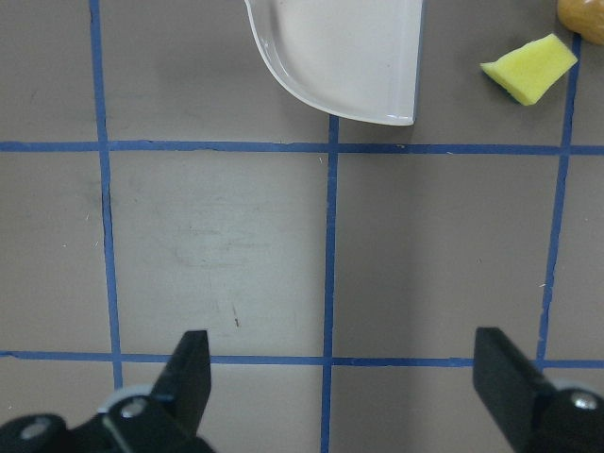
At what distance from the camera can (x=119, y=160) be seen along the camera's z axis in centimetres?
45.9

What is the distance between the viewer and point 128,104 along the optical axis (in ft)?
1.475

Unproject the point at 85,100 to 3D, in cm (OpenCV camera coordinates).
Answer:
(-22.9, -12.7, 44.9)

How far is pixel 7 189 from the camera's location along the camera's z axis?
465 mm

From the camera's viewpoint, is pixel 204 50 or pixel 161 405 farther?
pixel 204 50

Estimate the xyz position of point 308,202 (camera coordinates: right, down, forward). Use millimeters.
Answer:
(-2, -24, 466)

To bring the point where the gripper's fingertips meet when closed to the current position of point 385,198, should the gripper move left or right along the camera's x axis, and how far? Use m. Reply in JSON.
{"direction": "right", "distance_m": 0.068}

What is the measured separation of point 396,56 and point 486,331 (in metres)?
0.363

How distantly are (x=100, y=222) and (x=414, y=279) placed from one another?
343mm

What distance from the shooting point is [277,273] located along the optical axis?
479 mm

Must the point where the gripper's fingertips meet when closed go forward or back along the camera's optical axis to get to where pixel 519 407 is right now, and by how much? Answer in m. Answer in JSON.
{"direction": "back", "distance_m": 0.046}

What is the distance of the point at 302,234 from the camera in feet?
1.548

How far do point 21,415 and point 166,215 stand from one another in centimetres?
30.0

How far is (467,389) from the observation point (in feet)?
1.645

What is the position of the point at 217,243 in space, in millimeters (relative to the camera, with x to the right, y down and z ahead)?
(-99, 20, 474)

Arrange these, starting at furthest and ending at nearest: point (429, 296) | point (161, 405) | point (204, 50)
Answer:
1. point (429, 296)
2. point (204, 50)
3. point (161, 405)

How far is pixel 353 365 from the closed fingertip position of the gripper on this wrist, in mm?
360

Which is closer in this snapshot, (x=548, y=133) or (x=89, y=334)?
(x=548, y=133)

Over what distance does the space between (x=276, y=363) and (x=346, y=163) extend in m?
0.236

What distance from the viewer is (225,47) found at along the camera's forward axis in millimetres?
440

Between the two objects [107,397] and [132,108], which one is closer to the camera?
[132,108]

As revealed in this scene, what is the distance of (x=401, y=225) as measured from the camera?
47.0cm

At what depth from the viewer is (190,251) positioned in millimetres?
476

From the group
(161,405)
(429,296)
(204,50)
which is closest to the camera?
(161,405)

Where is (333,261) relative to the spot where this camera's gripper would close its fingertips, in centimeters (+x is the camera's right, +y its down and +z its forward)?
(1.4, 0.1, 31.8)

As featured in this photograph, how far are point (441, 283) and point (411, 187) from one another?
0.111m

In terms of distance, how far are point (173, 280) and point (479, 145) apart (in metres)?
0.355
